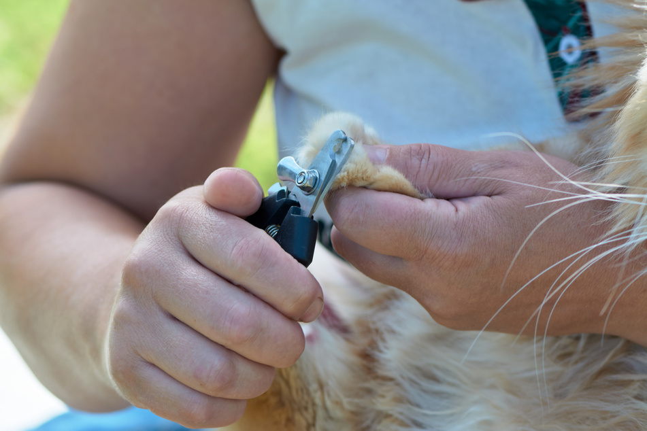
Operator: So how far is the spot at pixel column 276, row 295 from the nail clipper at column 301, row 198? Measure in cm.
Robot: 3.8 cm.
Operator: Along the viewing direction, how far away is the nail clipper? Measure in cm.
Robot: 26.8 cm.
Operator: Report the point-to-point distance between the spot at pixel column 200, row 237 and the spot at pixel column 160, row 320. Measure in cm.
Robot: 3.6 cm.
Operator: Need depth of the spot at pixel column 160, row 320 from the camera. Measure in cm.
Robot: 27.2 cm.
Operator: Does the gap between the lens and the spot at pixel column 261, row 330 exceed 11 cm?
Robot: Yes.
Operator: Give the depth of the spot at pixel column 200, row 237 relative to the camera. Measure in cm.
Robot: 26.9 cm.
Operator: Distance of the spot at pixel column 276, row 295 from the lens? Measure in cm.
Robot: 26.5 cm.
